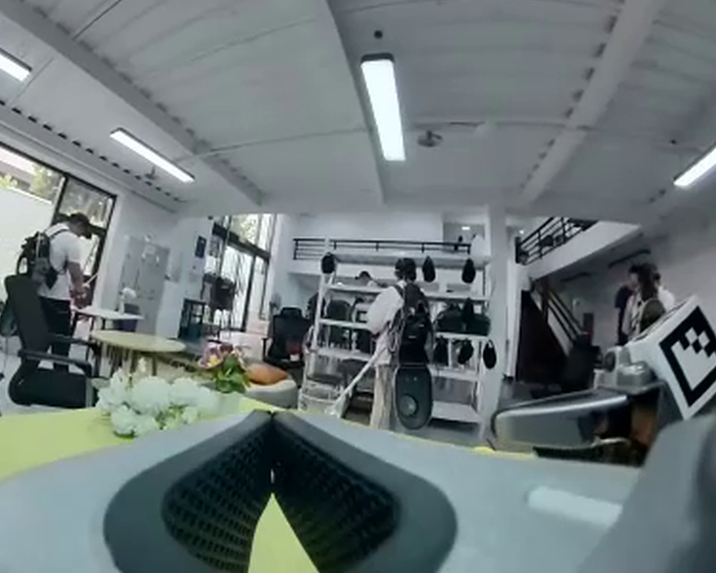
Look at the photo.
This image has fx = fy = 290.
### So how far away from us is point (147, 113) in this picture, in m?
~2.044 m

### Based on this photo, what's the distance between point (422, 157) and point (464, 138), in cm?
~55.5 cm

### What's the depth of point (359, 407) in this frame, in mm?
~2635 mm

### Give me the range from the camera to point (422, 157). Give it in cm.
~324.9 cm

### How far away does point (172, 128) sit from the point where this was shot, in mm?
~2407 mm

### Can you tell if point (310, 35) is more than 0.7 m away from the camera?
yes

